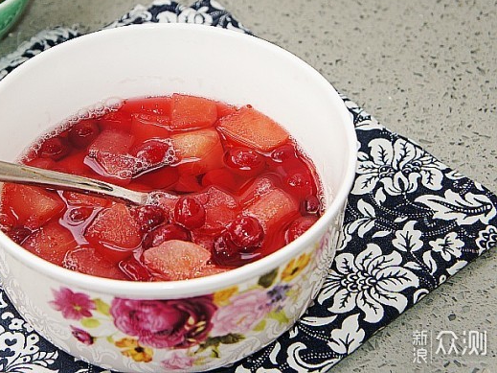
How far into the scene is the red soup at <194, 177>, counting from the camera? Tell me briefly.
In this image, the depth of the red soup at <194, 177> is roughly 49.3 centimetres.
What's the camera's distance to the white bowl rim? Tell me briefly.
From the viewpoint of this photo, the white bowl rim is 39.6 centimetres away.
What is the depth value of point <450, 277>? Tell me briefly.
The distance from the camera to point <450, 277> is 48.0 centimetres.
